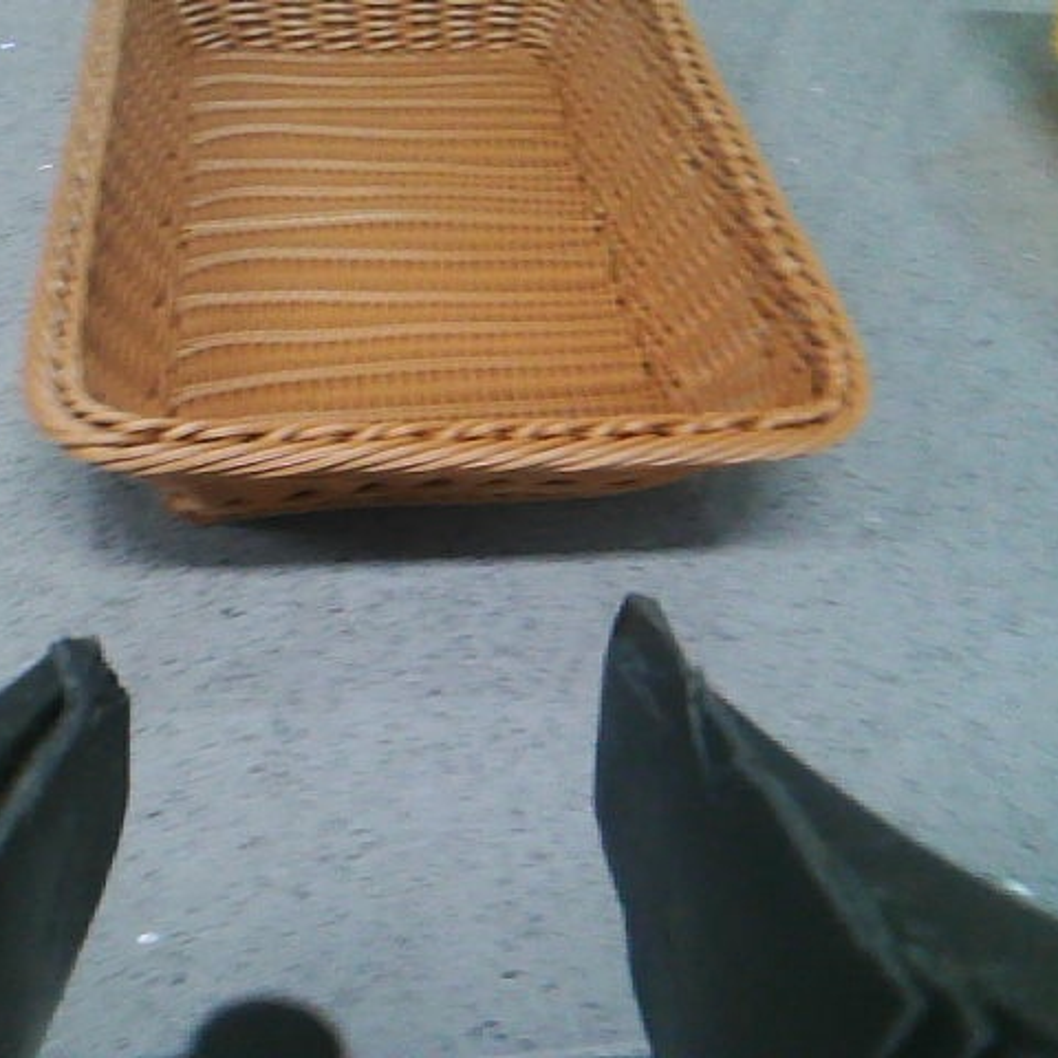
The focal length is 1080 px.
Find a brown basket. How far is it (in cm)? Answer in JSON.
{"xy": [384, 252], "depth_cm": 42.6}
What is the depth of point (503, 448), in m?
0.29
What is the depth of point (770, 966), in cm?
8.0
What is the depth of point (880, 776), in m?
0.31
